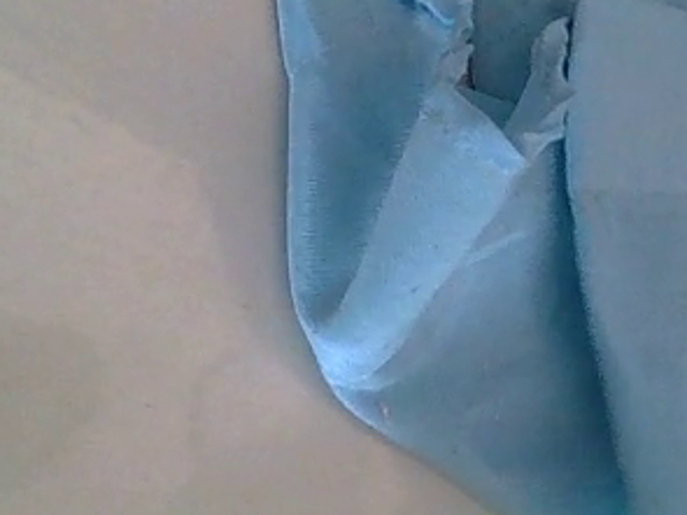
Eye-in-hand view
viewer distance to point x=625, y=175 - 24.3 cm.
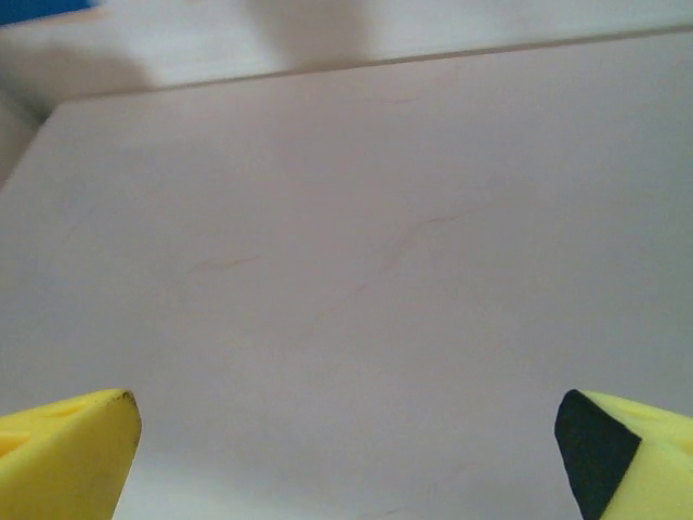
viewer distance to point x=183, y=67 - 63.0 cm.
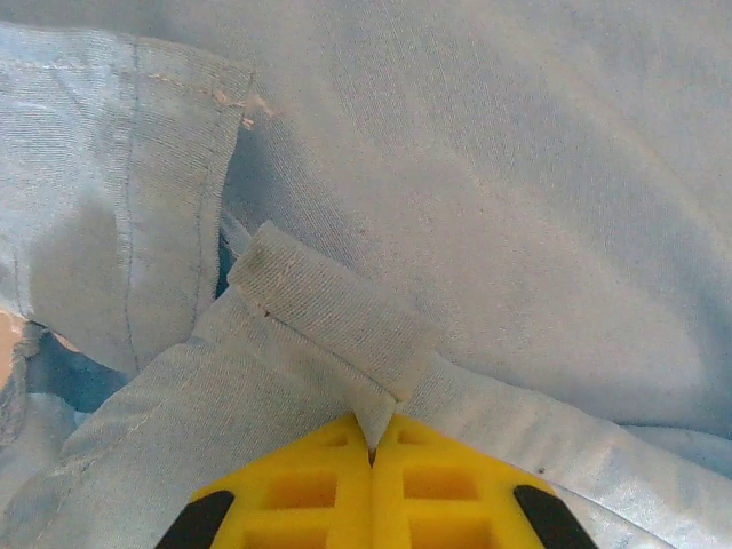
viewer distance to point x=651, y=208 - 14.9 cm.
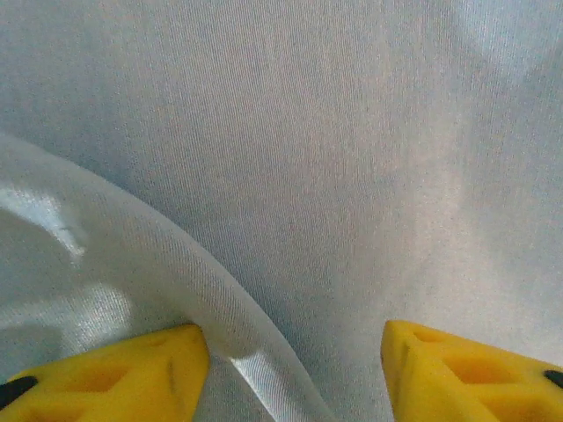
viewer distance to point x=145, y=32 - 7.7 cm.
